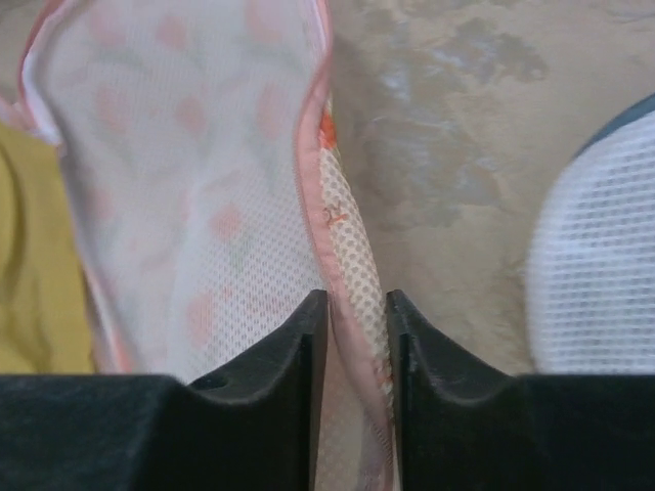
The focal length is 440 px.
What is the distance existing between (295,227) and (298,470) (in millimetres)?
111

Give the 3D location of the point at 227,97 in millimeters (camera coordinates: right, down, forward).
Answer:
(-51, -77, 234)

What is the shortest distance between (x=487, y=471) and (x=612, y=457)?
0.019m

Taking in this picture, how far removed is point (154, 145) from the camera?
245mm

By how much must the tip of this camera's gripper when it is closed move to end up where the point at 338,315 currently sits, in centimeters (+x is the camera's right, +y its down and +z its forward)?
(-0.7, 0.3, -1.5)

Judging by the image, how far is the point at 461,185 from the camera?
9.52 inches

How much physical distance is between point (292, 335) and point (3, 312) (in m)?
0.201

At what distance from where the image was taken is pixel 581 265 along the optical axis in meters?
0.168

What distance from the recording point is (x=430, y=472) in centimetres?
6.6

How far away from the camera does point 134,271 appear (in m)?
0.233

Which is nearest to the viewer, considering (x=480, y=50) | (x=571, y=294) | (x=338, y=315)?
(x=338, y=315)

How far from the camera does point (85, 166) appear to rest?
0.820 feet

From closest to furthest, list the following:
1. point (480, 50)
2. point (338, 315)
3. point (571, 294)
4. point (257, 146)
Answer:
point (338, 315) < point (571, 294) < point (257, 146) < point (480, 50)

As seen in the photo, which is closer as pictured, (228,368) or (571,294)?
(228,368)

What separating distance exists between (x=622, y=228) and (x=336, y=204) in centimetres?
11.2

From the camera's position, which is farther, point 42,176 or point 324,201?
point 42,176

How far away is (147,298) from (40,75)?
0.145m

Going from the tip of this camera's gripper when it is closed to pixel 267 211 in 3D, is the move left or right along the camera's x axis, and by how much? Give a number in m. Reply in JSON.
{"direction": "left", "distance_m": 0.036}

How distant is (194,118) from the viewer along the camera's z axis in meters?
0.242

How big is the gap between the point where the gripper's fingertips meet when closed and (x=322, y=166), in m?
0.046

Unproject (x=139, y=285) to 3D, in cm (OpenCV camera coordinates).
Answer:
(-9.5, 2.0, 23.0)

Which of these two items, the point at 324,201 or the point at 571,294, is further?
the point at 571,294

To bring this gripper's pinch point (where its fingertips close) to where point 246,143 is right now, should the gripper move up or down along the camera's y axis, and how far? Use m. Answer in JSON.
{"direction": "up", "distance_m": 0.068}

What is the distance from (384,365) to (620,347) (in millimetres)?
104

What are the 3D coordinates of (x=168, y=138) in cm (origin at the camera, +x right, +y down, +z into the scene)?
(-8.5, -5.7, 24.4)

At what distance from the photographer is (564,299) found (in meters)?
0.172

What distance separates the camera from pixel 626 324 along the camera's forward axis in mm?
162
